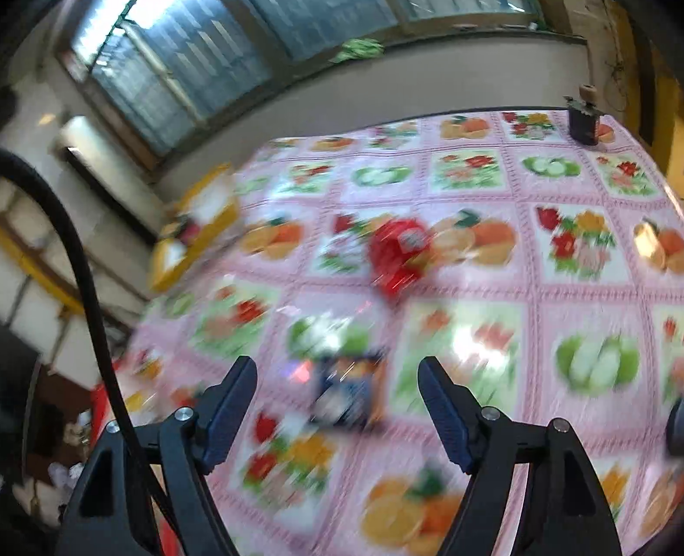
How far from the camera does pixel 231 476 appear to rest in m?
0.184

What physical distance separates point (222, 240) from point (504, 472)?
0.363m

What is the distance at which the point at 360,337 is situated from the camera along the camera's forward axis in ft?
0.730

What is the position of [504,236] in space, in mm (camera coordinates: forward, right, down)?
(217, 153, -40)

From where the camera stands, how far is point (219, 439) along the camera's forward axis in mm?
65

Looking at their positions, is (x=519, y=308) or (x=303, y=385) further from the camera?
(x=303, y=385)

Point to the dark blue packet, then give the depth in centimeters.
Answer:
(351, 395), 17.7 centimeters

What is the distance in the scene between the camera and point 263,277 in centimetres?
30.1

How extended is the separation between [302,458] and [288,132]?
130.9cm

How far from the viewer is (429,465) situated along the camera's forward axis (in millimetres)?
140

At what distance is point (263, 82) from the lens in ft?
3.398

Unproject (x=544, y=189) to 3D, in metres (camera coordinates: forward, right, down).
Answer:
(0.223, 0.225, -0.101)

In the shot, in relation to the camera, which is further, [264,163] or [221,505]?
[264,163]

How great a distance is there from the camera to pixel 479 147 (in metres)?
0.307

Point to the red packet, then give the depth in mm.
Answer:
[399,253], 201 mm

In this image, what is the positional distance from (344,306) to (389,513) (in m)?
0.182

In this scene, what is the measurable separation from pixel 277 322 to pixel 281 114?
1165 millimetres

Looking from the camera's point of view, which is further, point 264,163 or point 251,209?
point 264,163

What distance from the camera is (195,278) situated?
0.333 m
